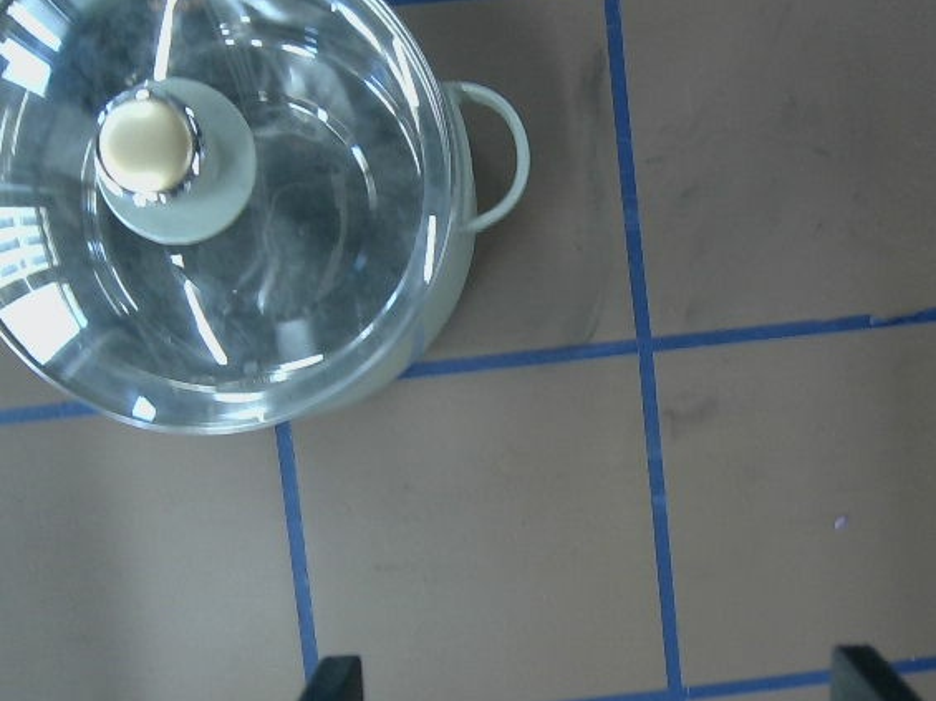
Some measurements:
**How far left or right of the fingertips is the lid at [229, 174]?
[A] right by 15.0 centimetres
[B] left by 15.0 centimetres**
[B] left by 15.0 centimetres

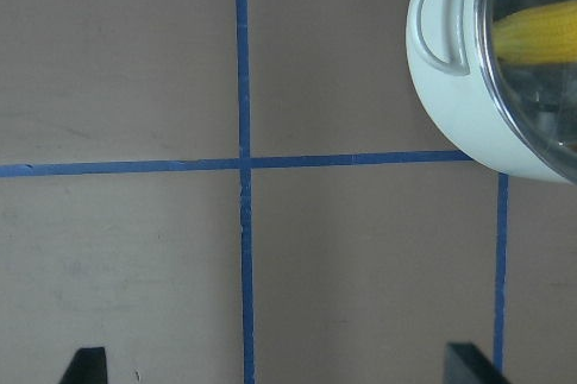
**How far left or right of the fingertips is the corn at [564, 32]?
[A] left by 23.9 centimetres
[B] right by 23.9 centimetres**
[B] right by 23.9 centimetres

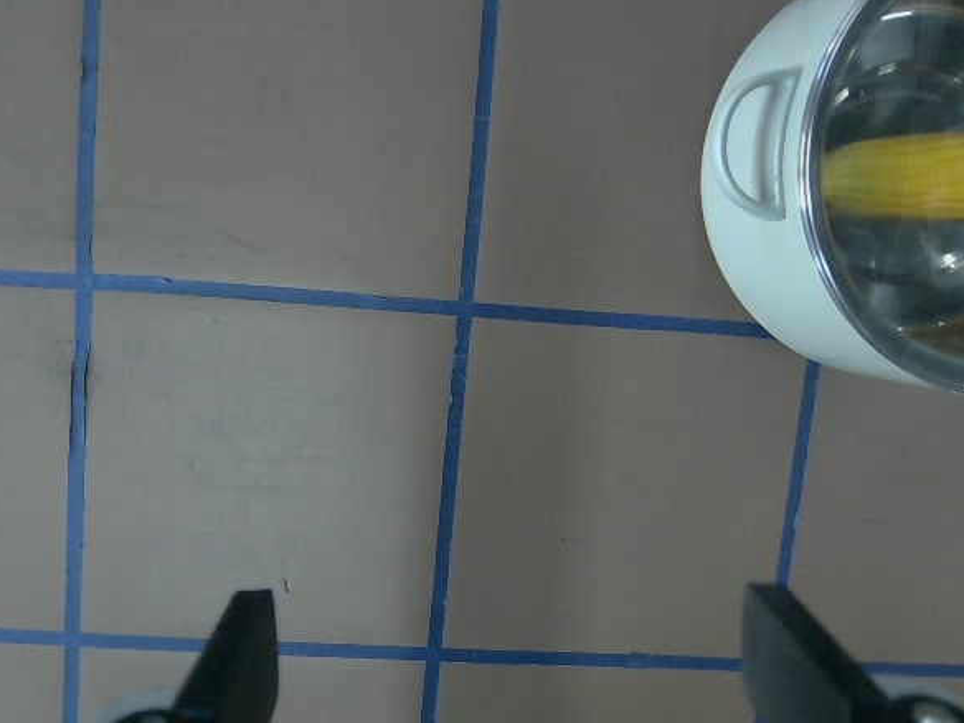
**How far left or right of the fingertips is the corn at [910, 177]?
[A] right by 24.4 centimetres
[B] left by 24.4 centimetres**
[A] right by 24.4 centimetres

